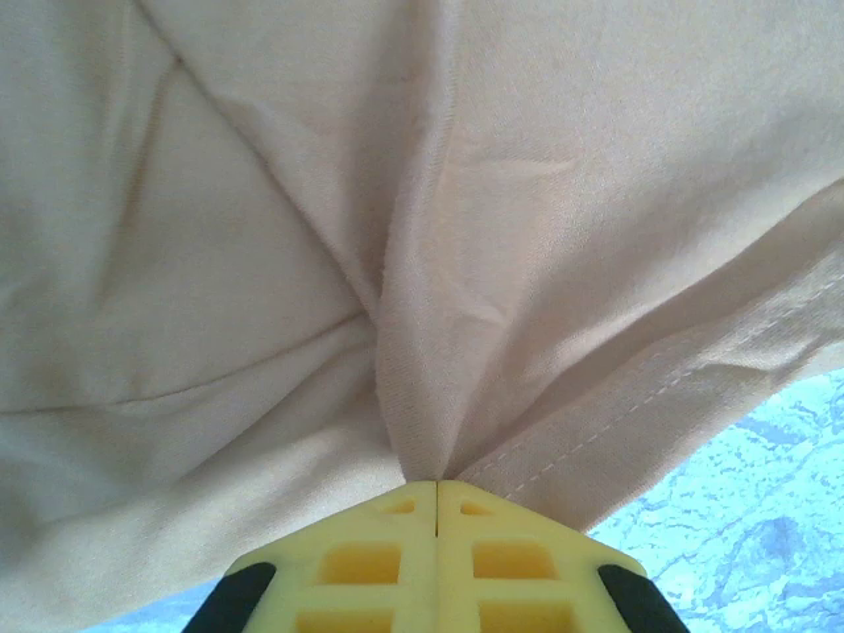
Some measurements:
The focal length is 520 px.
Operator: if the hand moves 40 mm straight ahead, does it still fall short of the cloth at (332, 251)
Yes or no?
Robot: No.
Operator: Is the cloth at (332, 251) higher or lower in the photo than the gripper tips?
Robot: Higher.
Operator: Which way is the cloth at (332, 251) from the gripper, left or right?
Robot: left
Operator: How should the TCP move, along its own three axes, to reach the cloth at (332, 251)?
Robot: 20 mm to the left; 40 mm up; 26 mm forward.
